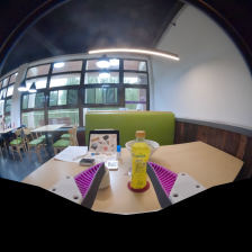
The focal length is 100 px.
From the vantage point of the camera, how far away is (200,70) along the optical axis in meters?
0.687

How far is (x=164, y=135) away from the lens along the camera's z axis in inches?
55.65

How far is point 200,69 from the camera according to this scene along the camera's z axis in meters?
0.680

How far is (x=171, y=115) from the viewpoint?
4.581 ft

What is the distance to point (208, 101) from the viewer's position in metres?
0.684
